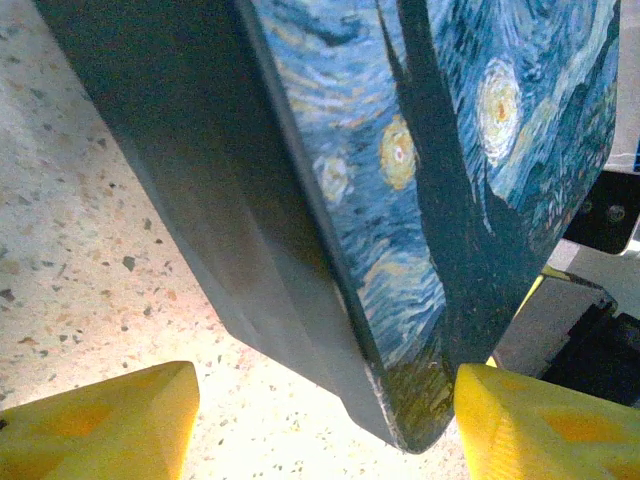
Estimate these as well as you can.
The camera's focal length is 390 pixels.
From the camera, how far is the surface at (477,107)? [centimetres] 8 centimetres
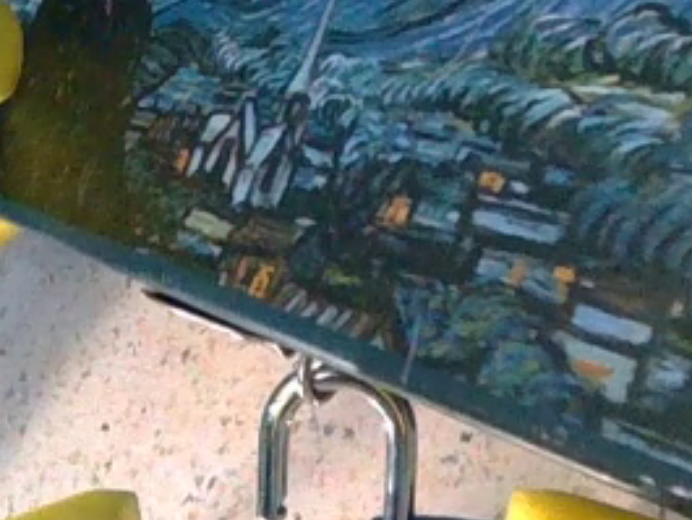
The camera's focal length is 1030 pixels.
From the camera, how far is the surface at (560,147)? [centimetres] 8 centimetres
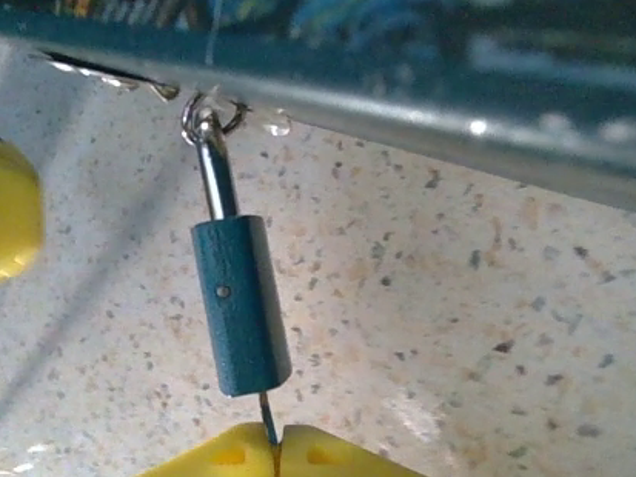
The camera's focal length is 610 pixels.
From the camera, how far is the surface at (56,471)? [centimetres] 21 centimetres
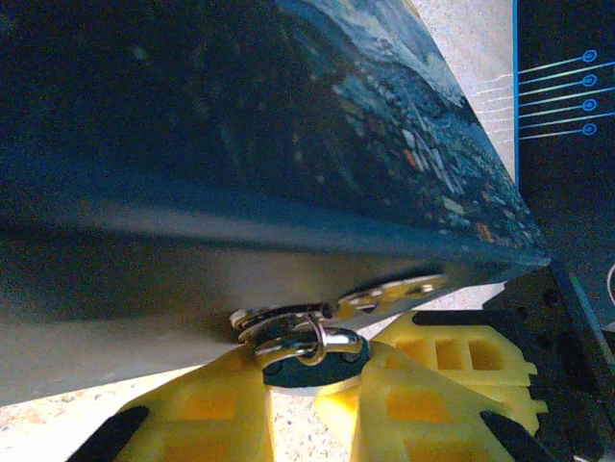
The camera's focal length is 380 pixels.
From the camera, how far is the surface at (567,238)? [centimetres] 59 centimetres
